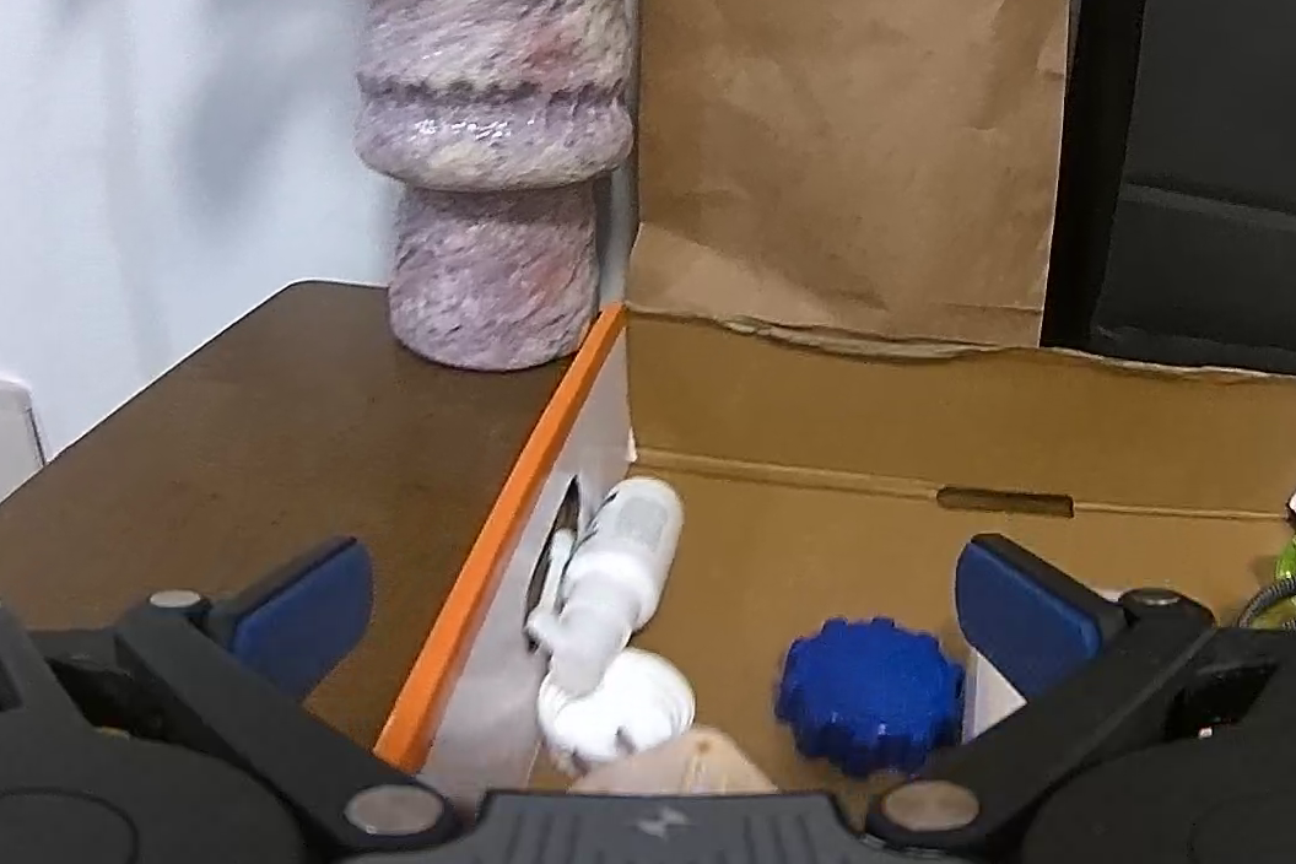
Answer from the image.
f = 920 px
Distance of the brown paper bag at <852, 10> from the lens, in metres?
~0.393 metres
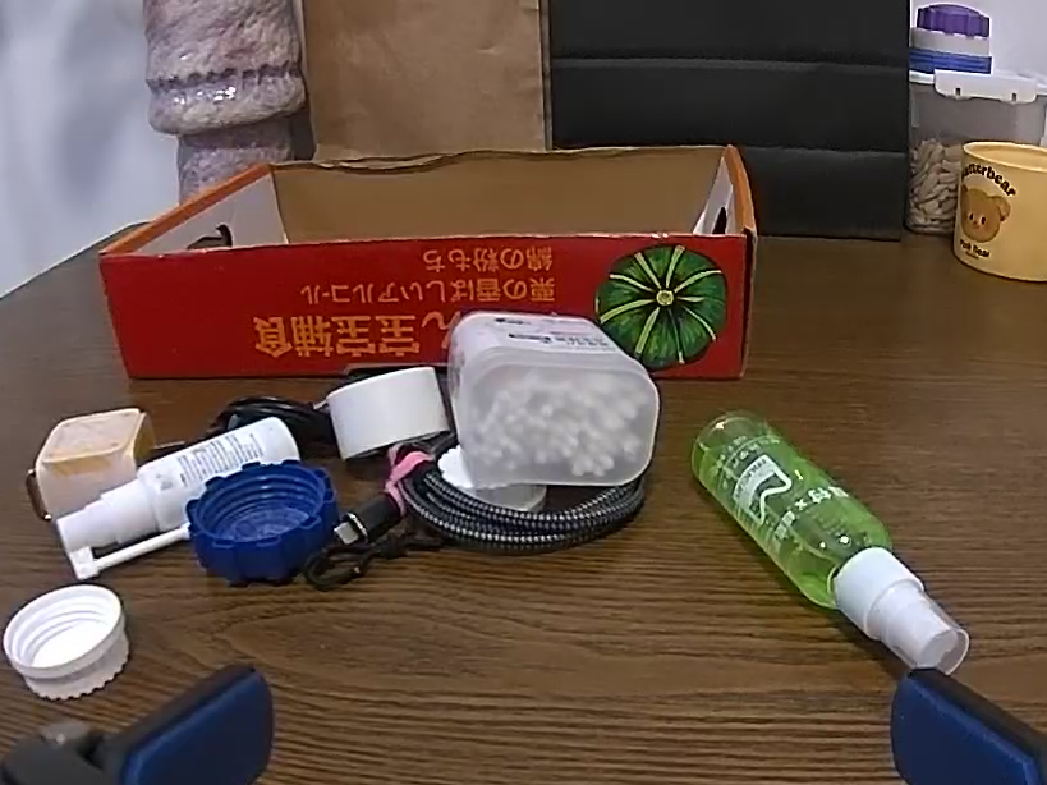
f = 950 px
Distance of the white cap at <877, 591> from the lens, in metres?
~0.256 metres
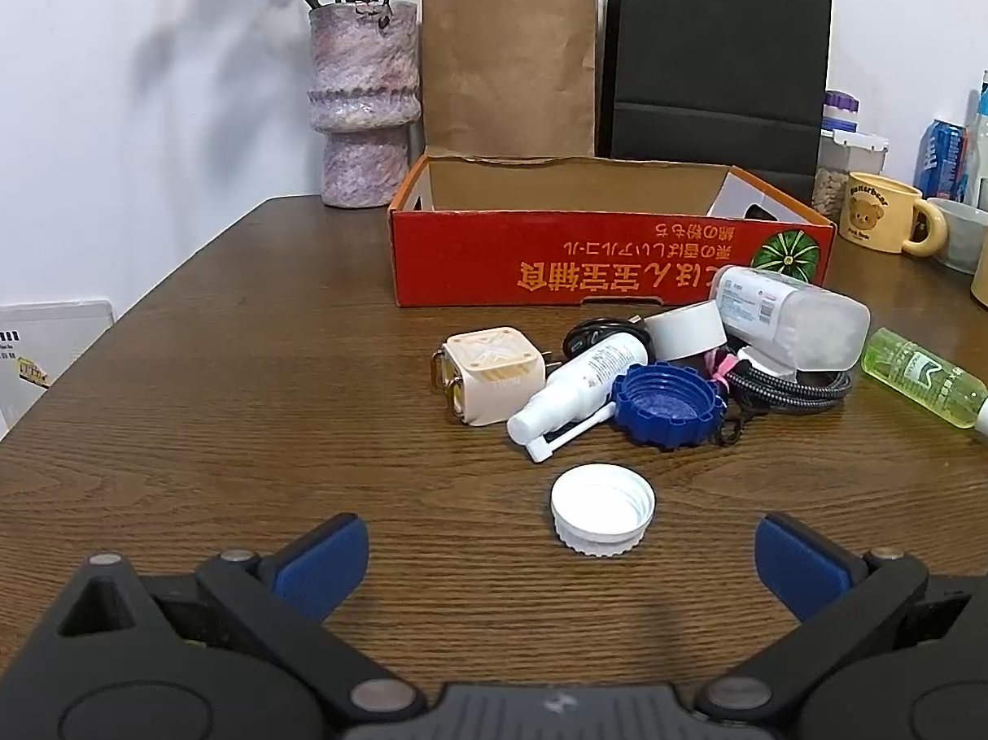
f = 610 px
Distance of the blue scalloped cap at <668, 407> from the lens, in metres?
~0.300 metres
